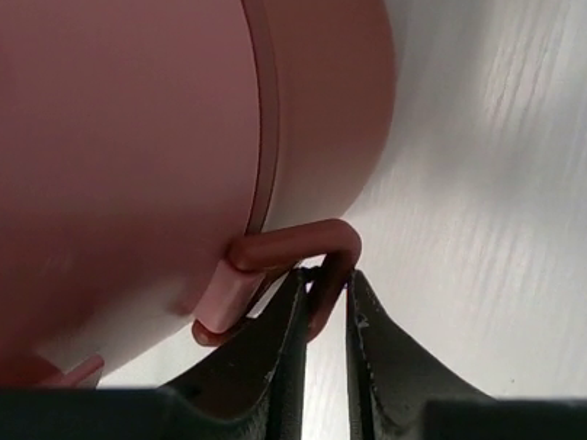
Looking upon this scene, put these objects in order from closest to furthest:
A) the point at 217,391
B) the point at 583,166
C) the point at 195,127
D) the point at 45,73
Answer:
1. the point at 217,391
2. the point at 45,73
3. the point at 195,127
4. the point at 583,166

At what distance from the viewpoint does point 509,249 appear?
0.651ft

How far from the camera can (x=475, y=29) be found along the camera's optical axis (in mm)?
183

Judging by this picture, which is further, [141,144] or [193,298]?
[193,298]

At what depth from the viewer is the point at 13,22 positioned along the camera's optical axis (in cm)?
9.5

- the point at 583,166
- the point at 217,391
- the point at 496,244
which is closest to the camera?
the point at 217,391

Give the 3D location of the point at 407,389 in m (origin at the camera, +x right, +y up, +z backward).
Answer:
(0.016, -0.023, -0.077)

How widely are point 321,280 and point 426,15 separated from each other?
0.343 ft

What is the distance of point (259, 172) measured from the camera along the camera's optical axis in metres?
0.146

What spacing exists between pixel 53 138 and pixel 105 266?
0.092 feet

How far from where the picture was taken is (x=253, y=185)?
144mm

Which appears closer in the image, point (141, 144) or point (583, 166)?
point (141, 144)

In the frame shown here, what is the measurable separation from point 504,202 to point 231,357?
13.6 cm

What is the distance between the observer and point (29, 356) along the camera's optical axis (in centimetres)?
11.1

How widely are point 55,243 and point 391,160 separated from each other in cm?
13.7

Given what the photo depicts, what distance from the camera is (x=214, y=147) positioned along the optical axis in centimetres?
13.3

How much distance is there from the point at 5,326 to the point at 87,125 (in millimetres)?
38

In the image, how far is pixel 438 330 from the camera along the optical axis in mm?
223

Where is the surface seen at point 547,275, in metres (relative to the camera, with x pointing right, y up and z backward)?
(0.089, -0.020, -0.194)

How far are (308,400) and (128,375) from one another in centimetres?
12.3

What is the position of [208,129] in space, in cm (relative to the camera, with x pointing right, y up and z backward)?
(-1.9, 2.0, -13.1)

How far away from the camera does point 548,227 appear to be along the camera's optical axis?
0.189 metres

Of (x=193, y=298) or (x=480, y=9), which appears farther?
(x=480, y=9)
